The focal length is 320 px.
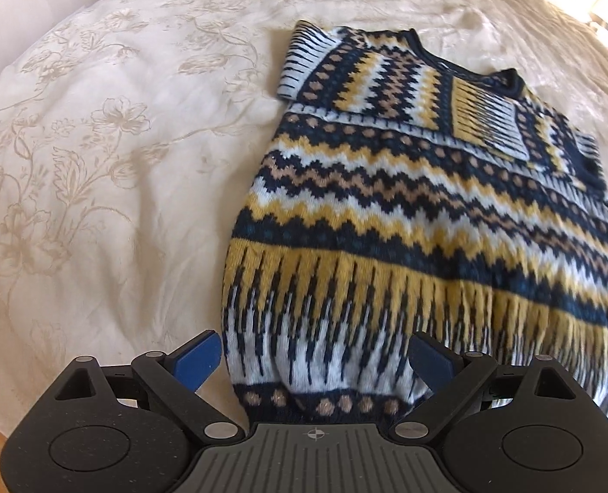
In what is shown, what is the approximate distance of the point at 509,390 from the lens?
0.246 ft

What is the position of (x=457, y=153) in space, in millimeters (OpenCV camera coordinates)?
(140, -87, 264)

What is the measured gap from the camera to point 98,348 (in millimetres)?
185

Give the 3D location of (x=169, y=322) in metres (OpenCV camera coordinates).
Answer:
(-0.085, 0.047, 0.188)

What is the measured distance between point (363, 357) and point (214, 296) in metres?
0.095

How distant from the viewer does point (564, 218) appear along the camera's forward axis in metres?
0.238

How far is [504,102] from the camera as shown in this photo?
30.4 cm

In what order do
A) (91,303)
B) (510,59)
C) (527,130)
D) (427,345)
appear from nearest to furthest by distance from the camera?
(427,345) < (91,303) < (527,130) < (510,59)

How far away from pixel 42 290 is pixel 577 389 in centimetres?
30.0

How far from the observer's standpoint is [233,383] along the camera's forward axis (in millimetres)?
180

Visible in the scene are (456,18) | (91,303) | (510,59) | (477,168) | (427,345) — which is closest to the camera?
(427,345)

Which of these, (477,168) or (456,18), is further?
(456,18)

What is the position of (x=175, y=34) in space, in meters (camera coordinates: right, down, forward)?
(-0.172, -0.282, 0.334)

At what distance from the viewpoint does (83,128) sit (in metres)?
0.243

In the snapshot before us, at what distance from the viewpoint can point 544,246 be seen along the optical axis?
0.672ft

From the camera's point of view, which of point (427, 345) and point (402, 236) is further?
point (402, 236)

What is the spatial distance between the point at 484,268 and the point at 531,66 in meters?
0.479

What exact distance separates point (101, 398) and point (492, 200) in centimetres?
28.6

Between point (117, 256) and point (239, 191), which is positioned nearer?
point (117, 256)

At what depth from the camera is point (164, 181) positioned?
222 millimetres

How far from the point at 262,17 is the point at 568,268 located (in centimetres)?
47.3

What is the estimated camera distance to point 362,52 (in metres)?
0.321

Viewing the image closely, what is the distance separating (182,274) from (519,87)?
1.525 feet
